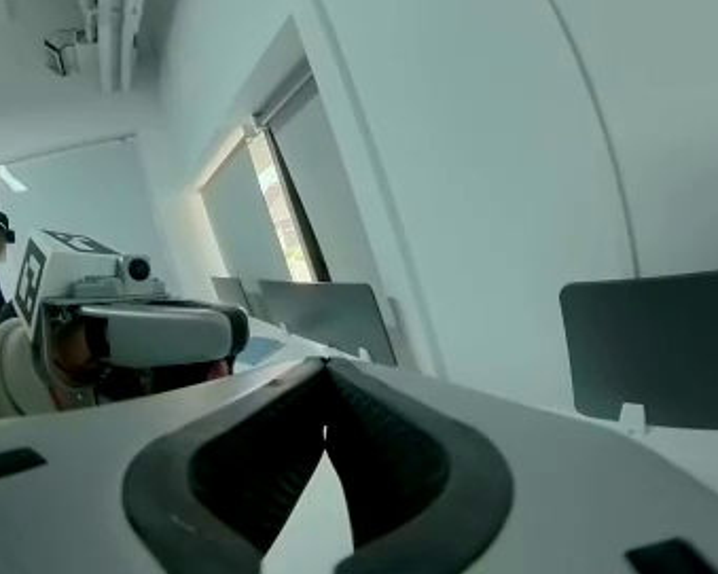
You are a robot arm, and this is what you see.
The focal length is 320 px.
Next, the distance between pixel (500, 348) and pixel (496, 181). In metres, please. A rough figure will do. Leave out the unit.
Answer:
0.36
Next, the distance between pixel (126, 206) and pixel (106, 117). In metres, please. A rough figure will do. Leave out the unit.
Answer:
0.81
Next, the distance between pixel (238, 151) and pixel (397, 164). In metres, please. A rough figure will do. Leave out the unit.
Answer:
1.35
